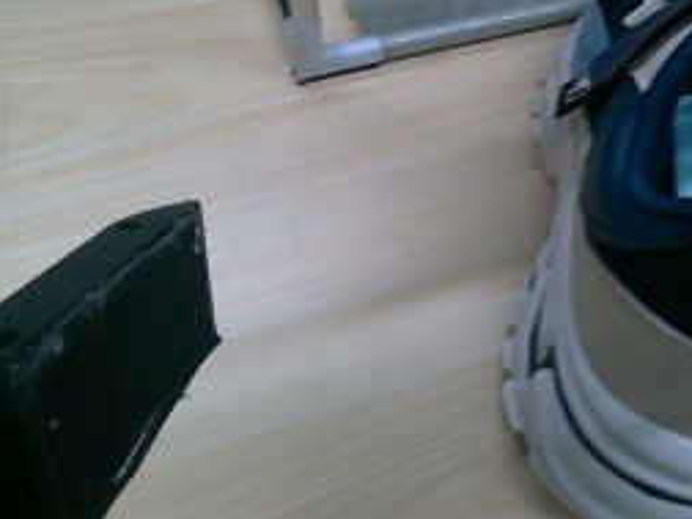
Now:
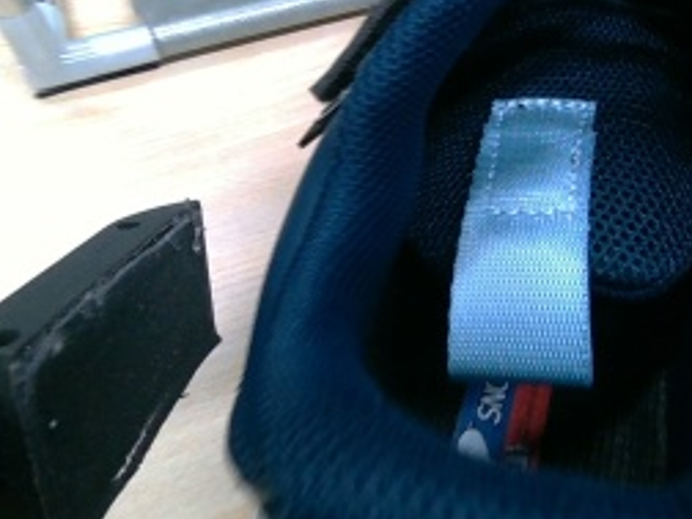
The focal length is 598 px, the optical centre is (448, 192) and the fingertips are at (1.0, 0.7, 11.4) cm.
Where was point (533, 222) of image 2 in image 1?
out of view
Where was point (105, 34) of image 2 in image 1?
[351, 39]
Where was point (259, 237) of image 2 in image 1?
[471, 189]
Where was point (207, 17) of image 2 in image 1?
[418, 31]
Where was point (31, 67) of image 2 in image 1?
[300, 62]
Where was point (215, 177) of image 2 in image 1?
[433, 146]
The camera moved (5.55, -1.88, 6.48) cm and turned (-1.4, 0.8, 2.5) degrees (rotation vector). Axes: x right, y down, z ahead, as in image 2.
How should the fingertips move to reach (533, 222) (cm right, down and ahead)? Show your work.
Same point in image 1: out of view, so can't triangulate
Depth by eye: about 9.2 cm
Right of the camera = (x - centre x) * depth / focal length = (533 - 448) * 9.2 / 598 = 1.3 cm
Down from the camera = (y - centre y) * depth / focal length = (222 - 192) * 9.2 / 598 = 0.5 cm
Offset = (right, down, depth) - fingertips = (1.3, 0.5, 9.2) - (1.0, 0.7, 11.4) = (0.3, -0.2, -2.2) cm
Between the fingers? yes
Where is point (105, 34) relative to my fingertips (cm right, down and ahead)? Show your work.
Same point in image 1: (351, 39)
Lens distortion: small
With the camera's turn undone = (351, 39) rotated by (1.4, -0.8, -2.5) degrees = (335, 28)
Shift in x = 335 - 105 = 230 px
Pixels from centre = 335 - 448 = -113 px
Depth = (focal length * move right - pixels from centre * move ahead) / shift = (598 * 5.55 - (-113) * 6.48) / 230 = (3318.9 - (-732.24)) / 230 = 4051.14 / 230 = 17.6 cm
Right of the camera = (x - centre x) * depth / focal length = (105 - 448) * 17.6 / 598 = -10.1 cm
Down from the camera = (y - centre y) * depth / focal length = (34 - 192) * 17.6 / 598 = -4.7 cm
Offset = (right, down, depth) - fingertips = (-10.1, -4.7, 17.6) - (1.0, 0.7, 11.4) = (-11.1, -5.4, 6.2) cm
Between the fingers? no
